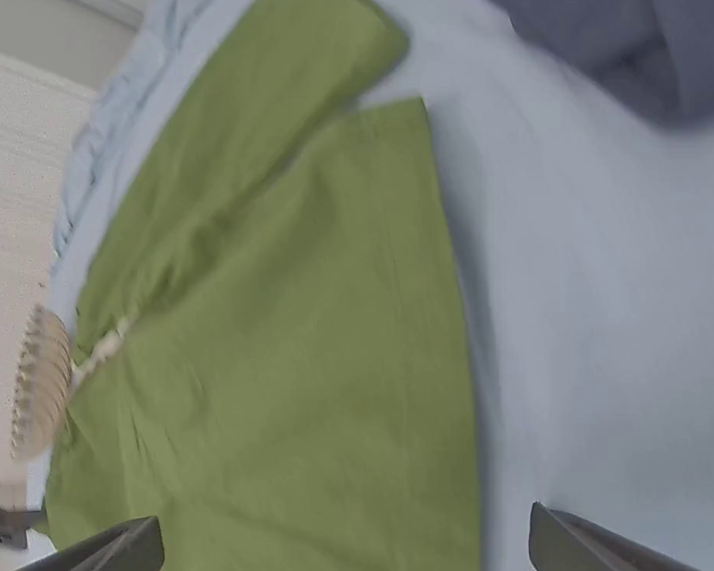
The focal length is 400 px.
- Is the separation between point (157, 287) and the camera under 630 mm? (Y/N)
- Y
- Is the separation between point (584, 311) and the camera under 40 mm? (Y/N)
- N
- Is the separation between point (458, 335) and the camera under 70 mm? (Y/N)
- N
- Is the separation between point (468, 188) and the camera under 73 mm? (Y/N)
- N
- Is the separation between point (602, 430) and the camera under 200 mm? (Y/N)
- Y
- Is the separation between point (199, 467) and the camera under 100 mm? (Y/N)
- N
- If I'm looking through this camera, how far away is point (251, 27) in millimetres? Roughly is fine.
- The distance between the camera and point (251, 27) comes out to 335 mm.
